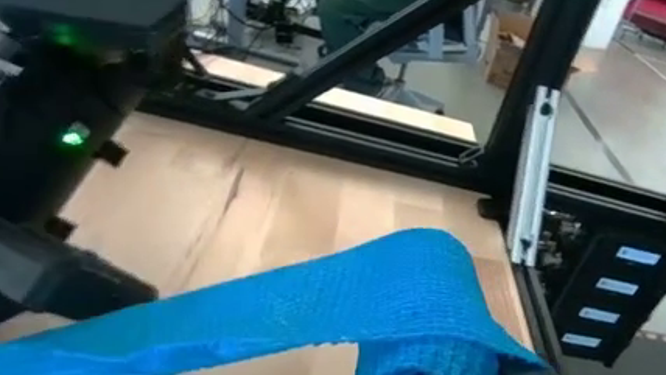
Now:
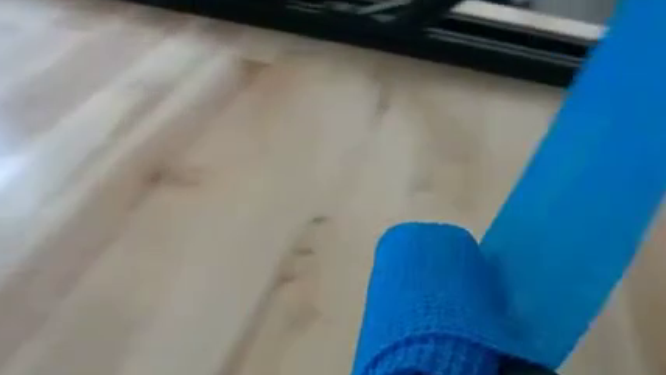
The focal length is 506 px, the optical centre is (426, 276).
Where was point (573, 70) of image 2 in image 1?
[422, 161]
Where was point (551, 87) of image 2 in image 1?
[403, 176]
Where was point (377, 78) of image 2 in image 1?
[231, 160]
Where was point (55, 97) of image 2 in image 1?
out of view
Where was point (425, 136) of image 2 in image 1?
[277, 221]
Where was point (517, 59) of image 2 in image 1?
[371, 149]
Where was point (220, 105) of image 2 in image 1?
hidden
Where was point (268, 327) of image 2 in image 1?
out of view
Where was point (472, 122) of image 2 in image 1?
[325, 208]
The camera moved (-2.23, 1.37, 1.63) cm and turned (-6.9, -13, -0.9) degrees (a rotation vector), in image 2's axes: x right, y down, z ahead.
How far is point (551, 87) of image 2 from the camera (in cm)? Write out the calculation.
Same point in image 1: (403, 176)
Lens distortion: small
Without the rotation = (403, 176) rotated by (6.9, 13, 0.9) degrees = (522, 109)
Shift in x = 522 - 551 = -29 px
Pixels from centre = 522 - 426 = 96 px
Depth = (focal length * move right - pixels from centre * move ahead) / shift = (506 * (-2.23) - 96 * 1.63) / (-29) = (-1128.38 - 156.48) / (-29) = -1284.86 / (-29) = 44.3 cm
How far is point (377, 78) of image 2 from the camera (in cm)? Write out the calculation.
Same point in image 1: (231, 160)
Lens distortion: small
Without the rotation = (231, 160) rotated by (6.9, 13, 0.9) degrees = (352, 100)
Shift in x = 352 - 377 = -25 px
Pixels from centre = 352 - 426 = -74 px
Depth = (focal length * move right - pixels from centre * move ahead) / shift = (506 * (-2.23) - (-74) * 1.63) / (-25) = (-1128.38 - (-120.62)) / (-25) = -1007.76 / (-25) = 40.3 cm
